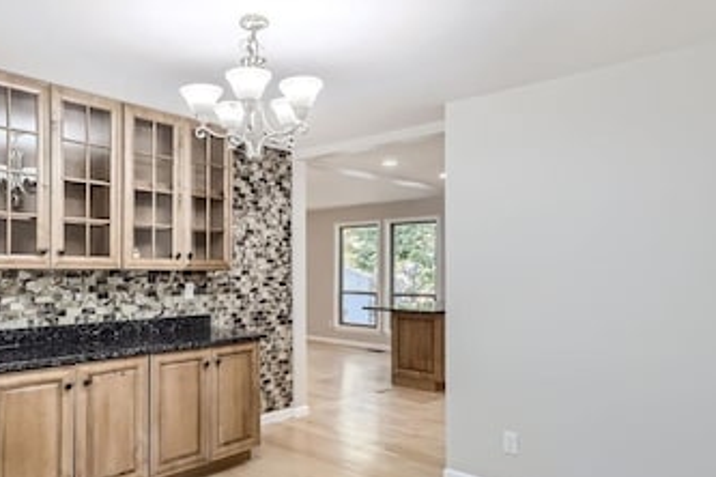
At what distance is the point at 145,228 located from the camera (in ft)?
12.4

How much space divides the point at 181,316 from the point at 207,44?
7.44 ft

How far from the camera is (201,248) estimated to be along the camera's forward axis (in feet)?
13.7

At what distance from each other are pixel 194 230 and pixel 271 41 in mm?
1751

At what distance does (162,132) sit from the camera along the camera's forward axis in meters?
3.94

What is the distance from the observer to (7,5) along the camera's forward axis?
2.24 meters

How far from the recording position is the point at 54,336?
3429 millimetres

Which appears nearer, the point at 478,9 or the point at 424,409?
the point at 478,9

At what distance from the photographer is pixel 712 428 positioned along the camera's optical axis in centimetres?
314

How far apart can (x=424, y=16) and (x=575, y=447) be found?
2411mm

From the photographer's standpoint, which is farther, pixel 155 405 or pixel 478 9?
pixel 155 405

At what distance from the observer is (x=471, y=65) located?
131 inches

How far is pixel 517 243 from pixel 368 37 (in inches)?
62.7

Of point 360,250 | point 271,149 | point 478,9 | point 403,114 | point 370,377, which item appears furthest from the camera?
point 360,250

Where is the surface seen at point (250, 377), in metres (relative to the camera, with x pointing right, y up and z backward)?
(-0.76, -0.97, -4.07)

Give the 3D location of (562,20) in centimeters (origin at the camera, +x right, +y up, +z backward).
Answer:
(83, 92, -280)

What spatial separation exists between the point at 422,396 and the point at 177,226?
3705 millimetres

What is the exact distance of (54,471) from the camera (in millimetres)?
2823

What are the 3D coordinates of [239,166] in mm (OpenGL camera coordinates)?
(-970, 573, -4741)

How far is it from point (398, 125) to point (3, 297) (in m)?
2.96

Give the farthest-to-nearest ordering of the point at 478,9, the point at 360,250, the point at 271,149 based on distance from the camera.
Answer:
the point at 360,250 > the point at 271,149 > the point at 478,9

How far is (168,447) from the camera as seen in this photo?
11.4ft

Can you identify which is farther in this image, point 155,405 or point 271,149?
point 271,149
